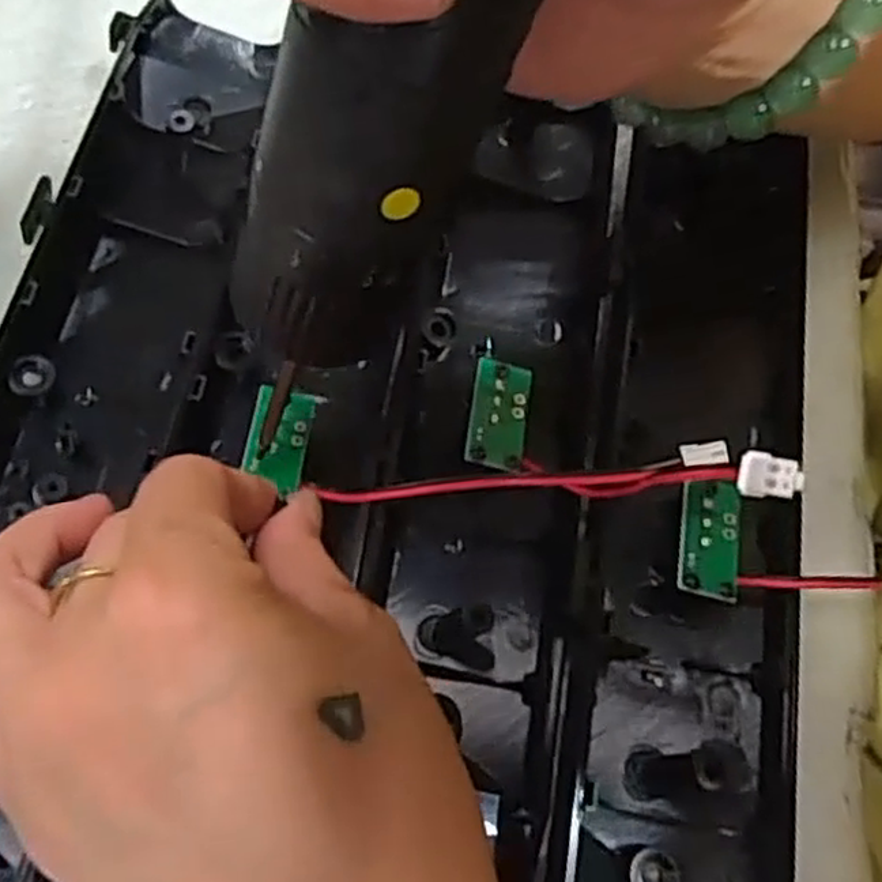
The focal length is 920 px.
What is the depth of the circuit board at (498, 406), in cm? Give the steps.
Opposite edges: (508, 362), (493, 469)
Actual size ≈ 2.8 cm
Size in pixels = √((508 - 493)² + (469 - 362)²) = 108 px
Depth = focal length × actual size / size in pixels = 920 × 2.8 / 108 = 23.9 cm
